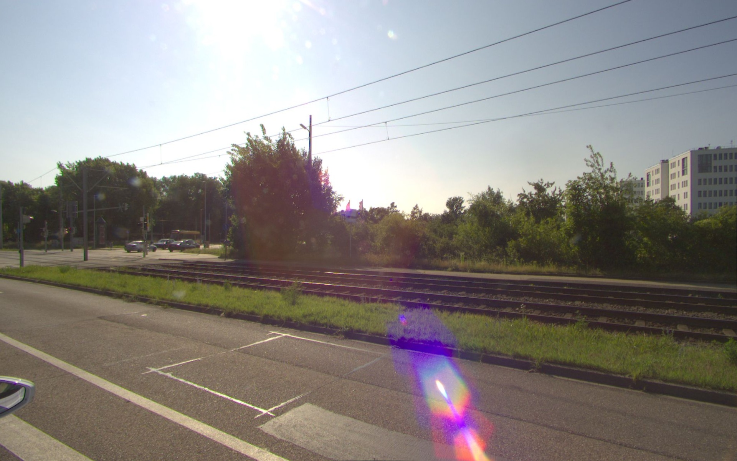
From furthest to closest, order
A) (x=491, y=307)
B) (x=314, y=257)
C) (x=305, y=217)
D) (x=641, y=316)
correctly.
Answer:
(x=305, y=217) > (x=314, y=257) > (x=491, y=307) > (x=641, y=316)

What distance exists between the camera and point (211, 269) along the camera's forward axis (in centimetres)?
2132

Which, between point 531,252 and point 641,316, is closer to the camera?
point 641,316

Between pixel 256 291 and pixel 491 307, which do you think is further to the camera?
pixel 256 291

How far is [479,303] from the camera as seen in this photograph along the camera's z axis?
10.0m

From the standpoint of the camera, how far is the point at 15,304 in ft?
28.0

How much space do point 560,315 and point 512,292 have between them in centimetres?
280

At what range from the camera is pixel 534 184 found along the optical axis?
38.3 meters

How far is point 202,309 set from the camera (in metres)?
8.49

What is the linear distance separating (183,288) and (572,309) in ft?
34.7

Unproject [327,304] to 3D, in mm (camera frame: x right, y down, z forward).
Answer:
(-949, 1461, 8614)

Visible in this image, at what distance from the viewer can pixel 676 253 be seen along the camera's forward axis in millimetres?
16592

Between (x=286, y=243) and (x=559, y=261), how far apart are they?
20.9m

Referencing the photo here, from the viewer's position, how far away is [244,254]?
3264 cm

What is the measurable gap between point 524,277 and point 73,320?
15.5 m

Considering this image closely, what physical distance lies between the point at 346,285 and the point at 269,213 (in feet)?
65.8

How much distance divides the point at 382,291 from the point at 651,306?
7106 mm

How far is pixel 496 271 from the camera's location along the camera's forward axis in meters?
20.0

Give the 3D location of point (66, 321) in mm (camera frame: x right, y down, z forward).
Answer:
(-5798, 1543, 7230)

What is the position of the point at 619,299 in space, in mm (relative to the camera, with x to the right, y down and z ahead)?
(6573, 1561, 9879)

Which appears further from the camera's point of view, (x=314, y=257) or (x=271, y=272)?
(x=314, y=257)

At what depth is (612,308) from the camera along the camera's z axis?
367 inches

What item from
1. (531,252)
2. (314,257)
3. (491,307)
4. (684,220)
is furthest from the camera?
(314,257)
